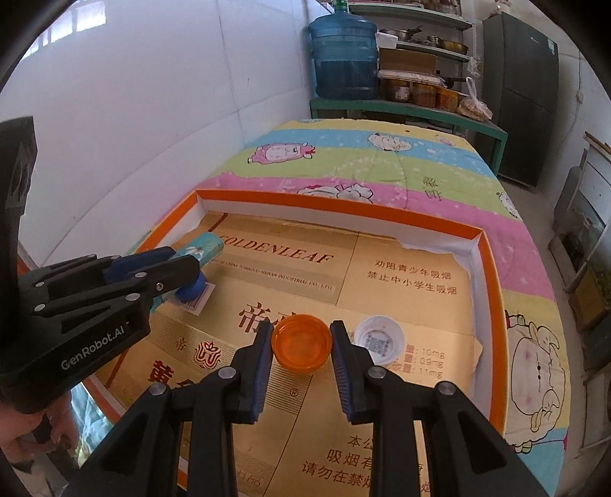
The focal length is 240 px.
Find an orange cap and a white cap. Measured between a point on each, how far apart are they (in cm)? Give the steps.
Orange cap: pixel (301, 342), depth ≈ 11.5 cm
White cap: pixel (379, 337), depth ≈ 13.2 cm
Gap across the image ≈ 4.7 cm
Depth gap = 13.2 - 11.5 = 1.7 cm
Total distance = √(gap across the image² + depth gap²) = √(4.7² + 1.7²) = 5.0 cm
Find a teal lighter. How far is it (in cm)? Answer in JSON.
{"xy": [204, 246], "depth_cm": 17.1}
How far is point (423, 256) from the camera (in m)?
0.183
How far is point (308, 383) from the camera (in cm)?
12.8
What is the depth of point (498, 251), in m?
0.184
